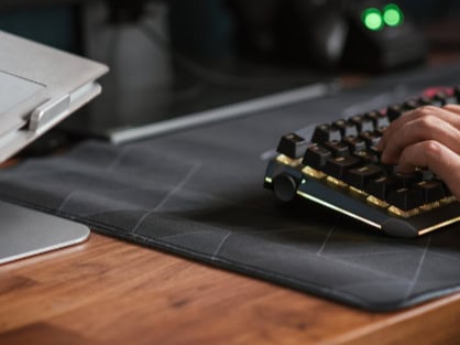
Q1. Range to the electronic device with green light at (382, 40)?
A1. I'd estimate 1.83 metres.

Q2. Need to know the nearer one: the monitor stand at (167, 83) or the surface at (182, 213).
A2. Should be the surface at (182, 213).

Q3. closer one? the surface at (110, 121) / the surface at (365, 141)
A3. The surface at (365, 141) is in front.

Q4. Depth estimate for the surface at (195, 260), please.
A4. Somewhere near 1.30 metres.

